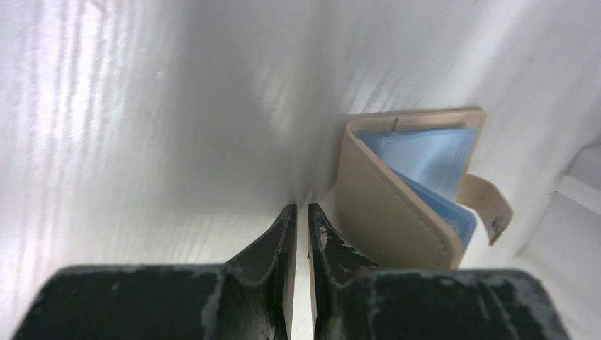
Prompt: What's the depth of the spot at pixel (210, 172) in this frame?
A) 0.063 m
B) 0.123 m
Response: B

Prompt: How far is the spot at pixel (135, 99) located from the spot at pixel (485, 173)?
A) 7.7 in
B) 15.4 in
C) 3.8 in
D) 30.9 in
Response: A

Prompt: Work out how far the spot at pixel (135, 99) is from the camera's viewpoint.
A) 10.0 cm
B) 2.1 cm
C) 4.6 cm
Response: A

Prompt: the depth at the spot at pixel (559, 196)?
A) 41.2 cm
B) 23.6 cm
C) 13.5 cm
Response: B

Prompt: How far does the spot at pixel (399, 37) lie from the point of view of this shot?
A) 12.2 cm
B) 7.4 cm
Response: A

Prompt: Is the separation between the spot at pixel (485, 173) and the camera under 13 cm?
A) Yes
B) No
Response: B

